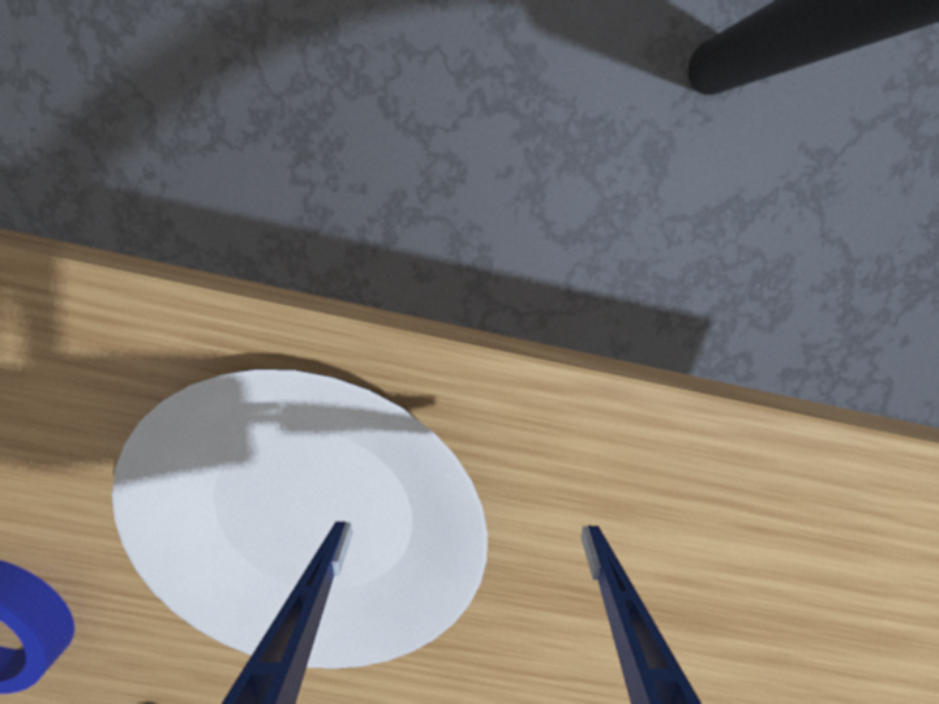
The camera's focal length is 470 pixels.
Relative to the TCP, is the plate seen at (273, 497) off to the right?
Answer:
nope
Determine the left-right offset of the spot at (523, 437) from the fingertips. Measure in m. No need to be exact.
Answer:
Something like 0.03 metres right.
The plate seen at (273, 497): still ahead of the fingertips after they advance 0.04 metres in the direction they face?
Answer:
yep
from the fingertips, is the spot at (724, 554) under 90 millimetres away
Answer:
nope
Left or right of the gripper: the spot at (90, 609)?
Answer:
Left, no doubt.
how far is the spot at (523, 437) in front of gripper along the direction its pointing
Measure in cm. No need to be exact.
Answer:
10 centimetres in the pointing direction.
